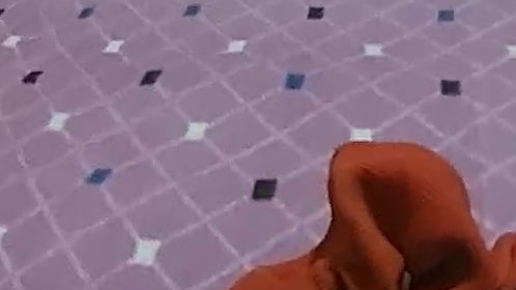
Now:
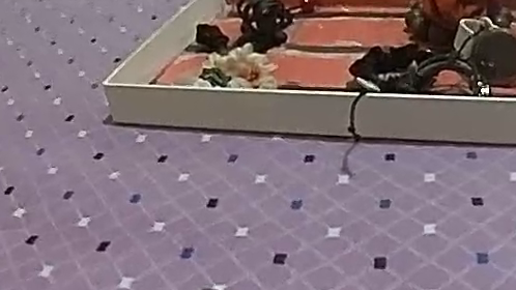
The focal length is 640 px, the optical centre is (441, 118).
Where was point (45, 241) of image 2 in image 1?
[53, 79]
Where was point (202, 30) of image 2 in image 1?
out of view
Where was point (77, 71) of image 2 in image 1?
out of view
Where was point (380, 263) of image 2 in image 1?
out of view
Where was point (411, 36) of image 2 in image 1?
out of view
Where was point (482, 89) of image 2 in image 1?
out of view
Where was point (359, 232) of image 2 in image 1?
out of view
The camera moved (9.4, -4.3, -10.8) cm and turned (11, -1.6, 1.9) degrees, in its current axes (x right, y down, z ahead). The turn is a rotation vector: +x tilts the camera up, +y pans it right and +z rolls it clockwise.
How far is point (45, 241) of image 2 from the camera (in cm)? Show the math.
In image 1: (53, 79)
Lens distortion: too large to triangulate
Estimated depth: about 31.9 cm
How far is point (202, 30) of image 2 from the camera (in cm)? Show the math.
In image 1: out of view, so can't triangulate
Estimated depth: about 54.5 cm
